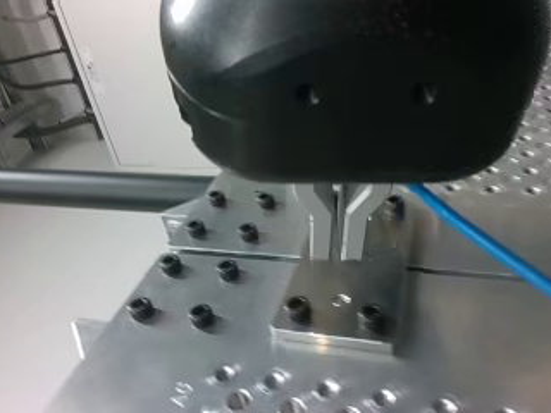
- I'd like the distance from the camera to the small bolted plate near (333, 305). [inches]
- Somewhere near 8.4in.
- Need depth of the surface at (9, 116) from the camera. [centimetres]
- 195.6cm.
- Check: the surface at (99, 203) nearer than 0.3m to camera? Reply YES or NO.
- NO
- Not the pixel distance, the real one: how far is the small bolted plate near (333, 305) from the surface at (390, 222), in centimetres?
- My estimate is 6.3cm.
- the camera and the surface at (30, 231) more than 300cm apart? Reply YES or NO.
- NO
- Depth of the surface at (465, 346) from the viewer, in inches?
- It's roughly 7.5in from the lens.
